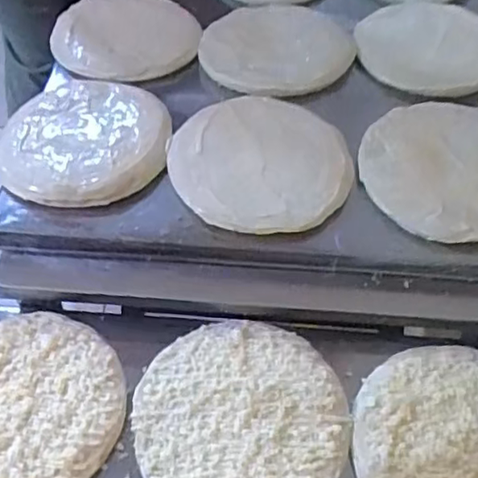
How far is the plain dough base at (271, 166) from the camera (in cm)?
71.0
